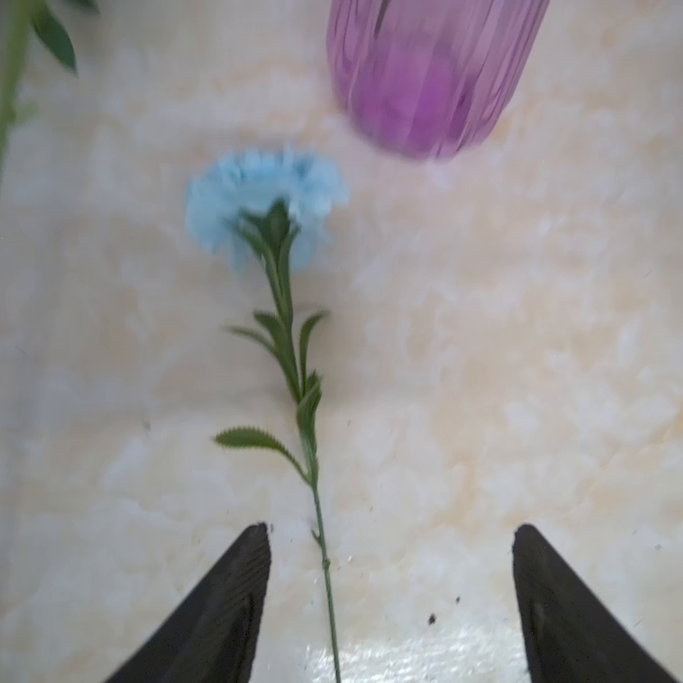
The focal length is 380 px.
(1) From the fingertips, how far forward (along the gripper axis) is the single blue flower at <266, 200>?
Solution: Approx. 0.102 m.
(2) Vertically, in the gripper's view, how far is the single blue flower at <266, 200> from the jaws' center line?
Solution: Around 0.062 m up, I think.
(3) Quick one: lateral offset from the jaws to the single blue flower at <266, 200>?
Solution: From here, 0.052 m left.
